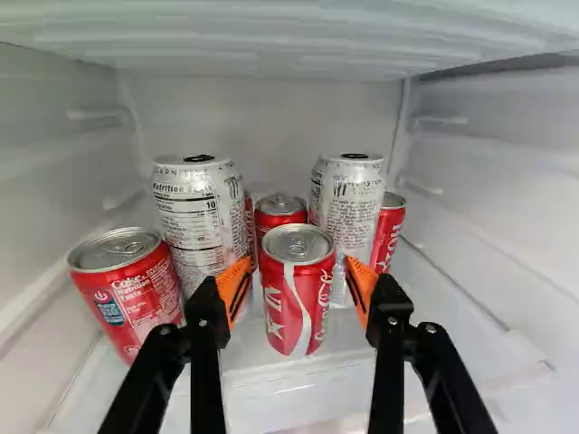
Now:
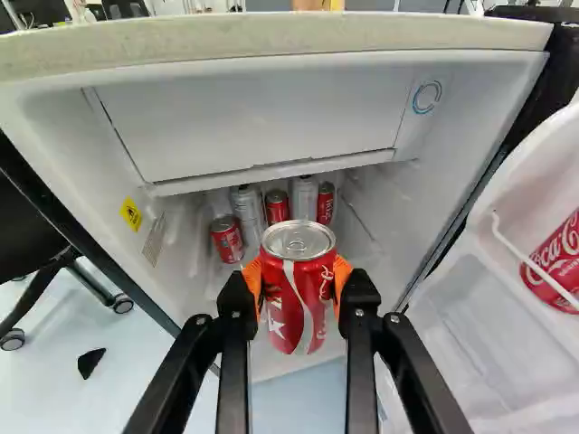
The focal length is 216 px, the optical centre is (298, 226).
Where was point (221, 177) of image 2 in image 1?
out of view
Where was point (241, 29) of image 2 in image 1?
out of view
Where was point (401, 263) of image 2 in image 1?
out of view
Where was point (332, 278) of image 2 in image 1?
moved
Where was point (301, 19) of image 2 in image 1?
out of view
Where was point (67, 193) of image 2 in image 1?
out of view
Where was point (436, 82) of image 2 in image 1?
out of view
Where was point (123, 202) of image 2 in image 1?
out of view
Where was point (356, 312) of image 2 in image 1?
on the gripper
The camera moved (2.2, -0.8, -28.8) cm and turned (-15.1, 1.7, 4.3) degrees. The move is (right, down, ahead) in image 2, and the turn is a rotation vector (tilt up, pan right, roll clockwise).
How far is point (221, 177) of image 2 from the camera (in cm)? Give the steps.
Match in image 1: out of view, so can't triangulate
Estimated depth ≈ 28.3 cm
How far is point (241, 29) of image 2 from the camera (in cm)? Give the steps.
Match in image 1: out of view, so can't triangulate
Estimated depth ≈ 12.3 cm
